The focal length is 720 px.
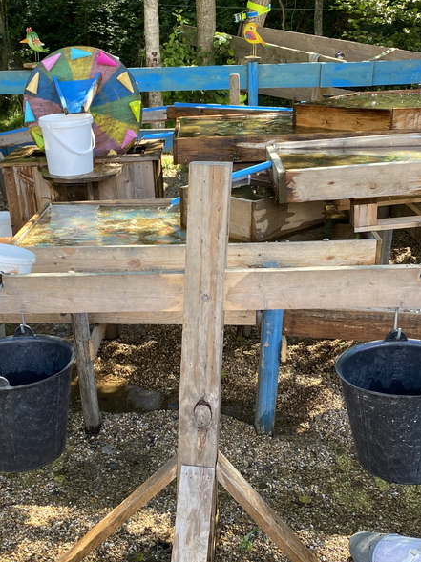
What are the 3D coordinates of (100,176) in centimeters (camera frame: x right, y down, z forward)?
(-69, -66, 459)

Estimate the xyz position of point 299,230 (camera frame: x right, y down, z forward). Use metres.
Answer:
(0.51, -0.28, 4.22)

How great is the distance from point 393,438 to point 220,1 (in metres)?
13.5

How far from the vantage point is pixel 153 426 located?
3.91 meters

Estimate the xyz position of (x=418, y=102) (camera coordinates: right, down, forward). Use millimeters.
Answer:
(1144, -976, 4178)

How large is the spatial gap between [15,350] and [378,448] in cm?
119

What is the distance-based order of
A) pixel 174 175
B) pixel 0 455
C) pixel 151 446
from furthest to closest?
pixel 174 175
pixel 151 446
pixel 0 455

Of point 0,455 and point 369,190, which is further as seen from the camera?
point 369,190

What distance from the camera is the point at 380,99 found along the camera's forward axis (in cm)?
442

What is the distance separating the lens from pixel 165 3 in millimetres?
13952

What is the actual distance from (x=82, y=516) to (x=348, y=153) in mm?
2065

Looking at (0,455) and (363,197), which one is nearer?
(0,455)

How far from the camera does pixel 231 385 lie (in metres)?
4.42

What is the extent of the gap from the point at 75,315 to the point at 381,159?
5.41 ft

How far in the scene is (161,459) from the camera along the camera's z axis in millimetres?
3603

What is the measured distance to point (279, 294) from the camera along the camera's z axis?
6.56ft

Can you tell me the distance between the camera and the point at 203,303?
2074 millimetres

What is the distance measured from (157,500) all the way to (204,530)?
1076 millimetres

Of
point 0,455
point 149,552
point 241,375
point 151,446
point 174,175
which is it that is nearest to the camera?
point 0,455

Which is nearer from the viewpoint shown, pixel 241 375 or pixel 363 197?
pixel 363 197

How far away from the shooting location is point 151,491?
242 centimetres

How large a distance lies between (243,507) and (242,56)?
27.1ft

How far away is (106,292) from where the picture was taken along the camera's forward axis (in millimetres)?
2015
